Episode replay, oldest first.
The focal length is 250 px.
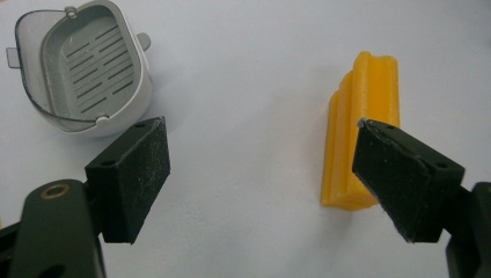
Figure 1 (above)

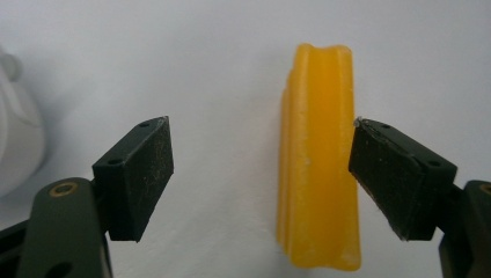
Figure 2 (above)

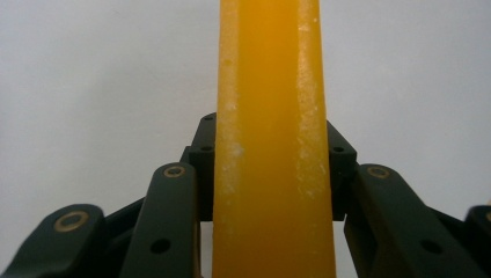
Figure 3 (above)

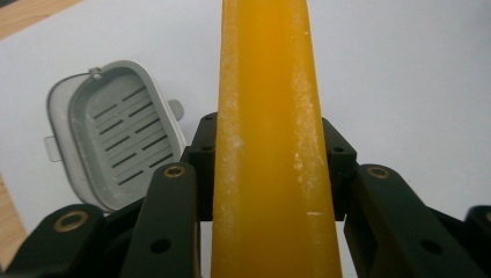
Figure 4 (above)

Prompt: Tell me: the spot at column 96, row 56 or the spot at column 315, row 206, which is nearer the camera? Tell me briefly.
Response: The spot at column 315, row 206, I think.

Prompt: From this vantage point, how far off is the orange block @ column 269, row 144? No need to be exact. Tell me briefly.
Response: 75 mm or so.

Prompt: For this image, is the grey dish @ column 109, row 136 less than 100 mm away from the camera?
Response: no

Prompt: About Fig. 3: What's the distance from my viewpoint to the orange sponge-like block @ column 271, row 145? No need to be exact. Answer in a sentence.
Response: That's 74 mm.

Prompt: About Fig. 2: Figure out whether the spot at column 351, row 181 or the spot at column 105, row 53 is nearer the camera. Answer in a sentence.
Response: I'd say the spot at column 351, row 181.

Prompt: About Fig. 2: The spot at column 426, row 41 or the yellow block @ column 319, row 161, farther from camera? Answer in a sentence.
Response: The spot at column 426, row 41 is the farther one.

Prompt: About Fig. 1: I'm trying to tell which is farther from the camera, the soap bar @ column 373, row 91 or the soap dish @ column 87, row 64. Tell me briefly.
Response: Looks like the soap dish.

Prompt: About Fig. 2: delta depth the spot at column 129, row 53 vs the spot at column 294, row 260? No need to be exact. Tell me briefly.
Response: 102 mm more distance.

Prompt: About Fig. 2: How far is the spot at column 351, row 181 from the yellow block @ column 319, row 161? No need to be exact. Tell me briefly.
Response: roughly 16 mm

